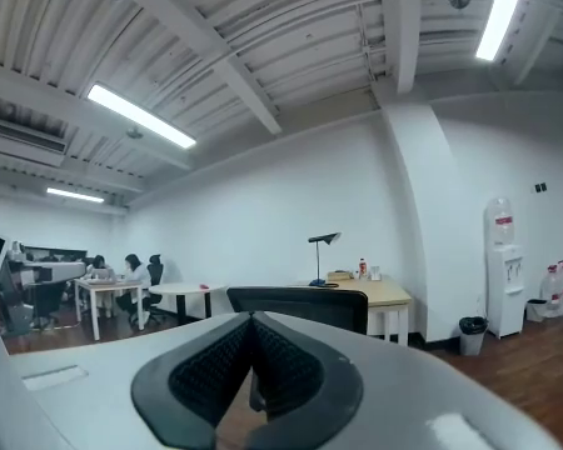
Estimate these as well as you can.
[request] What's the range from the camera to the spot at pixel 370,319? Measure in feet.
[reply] roughly 6.4 feet
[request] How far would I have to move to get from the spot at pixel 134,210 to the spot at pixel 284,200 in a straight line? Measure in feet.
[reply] roughly 13.0 feet
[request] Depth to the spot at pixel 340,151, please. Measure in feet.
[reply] roughly 7.4 feet
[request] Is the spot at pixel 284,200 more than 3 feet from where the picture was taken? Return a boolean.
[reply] true
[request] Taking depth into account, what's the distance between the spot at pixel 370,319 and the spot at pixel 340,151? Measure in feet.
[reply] roughly 6.5 feet
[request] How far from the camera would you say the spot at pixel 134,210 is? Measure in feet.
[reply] roughly 12.7 feet
